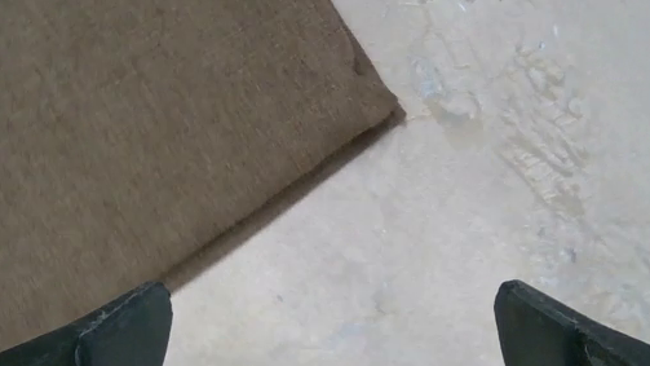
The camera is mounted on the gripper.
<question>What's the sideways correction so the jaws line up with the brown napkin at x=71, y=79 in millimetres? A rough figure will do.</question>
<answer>Left by 113 mm</answer>
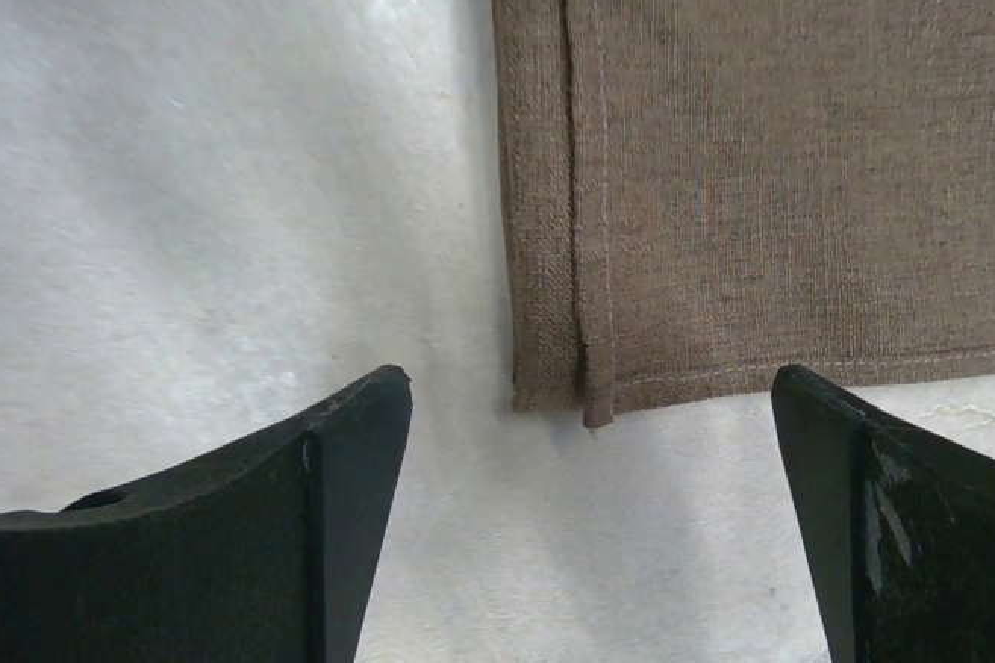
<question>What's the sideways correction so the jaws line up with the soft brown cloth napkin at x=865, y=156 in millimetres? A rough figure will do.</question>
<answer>Right by 75 mm</answer>
